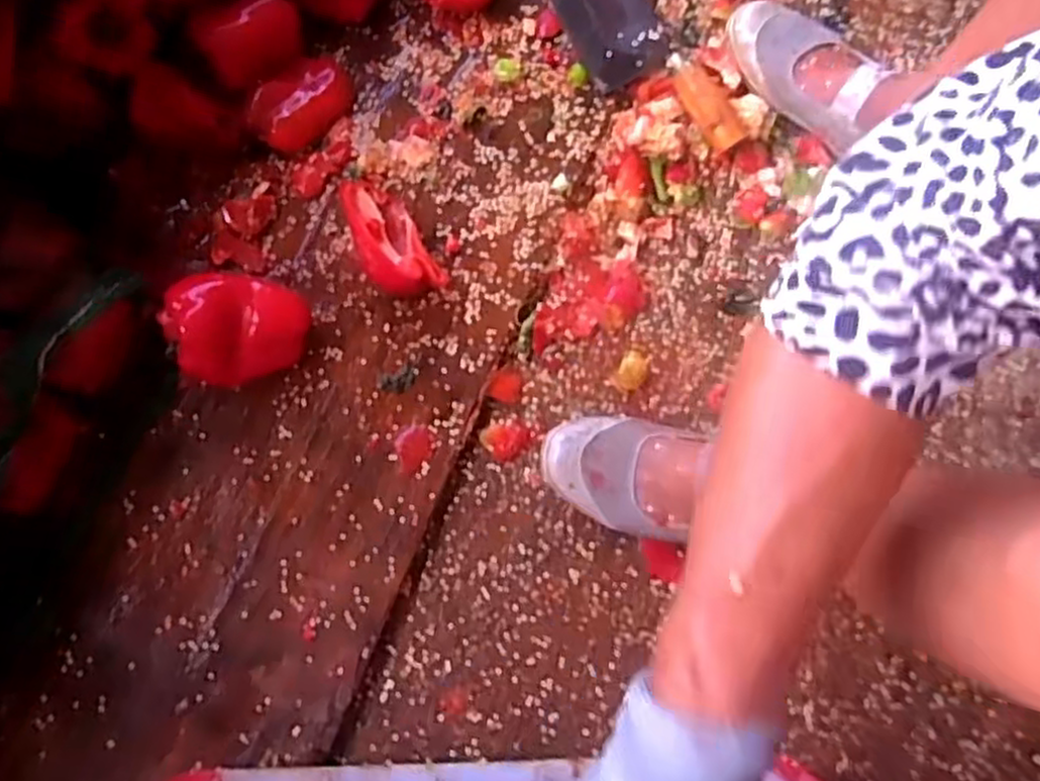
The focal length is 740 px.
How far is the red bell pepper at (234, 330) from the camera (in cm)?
60.6
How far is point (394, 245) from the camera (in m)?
0.597
